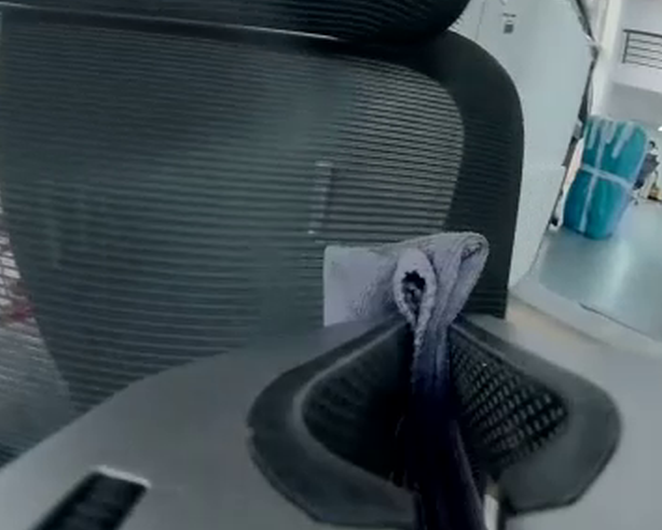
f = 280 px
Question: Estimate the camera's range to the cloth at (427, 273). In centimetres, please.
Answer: 9.9 cm, roughly.

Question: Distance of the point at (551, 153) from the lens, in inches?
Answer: 28.7 in from the camera.

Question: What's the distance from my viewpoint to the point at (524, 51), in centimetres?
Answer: The camera is 43.4 cm from the point at (524, 51).

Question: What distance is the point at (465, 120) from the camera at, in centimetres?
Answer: Roughly 16.4 cm.

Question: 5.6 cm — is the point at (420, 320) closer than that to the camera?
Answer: No.

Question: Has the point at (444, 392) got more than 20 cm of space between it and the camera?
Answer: No.

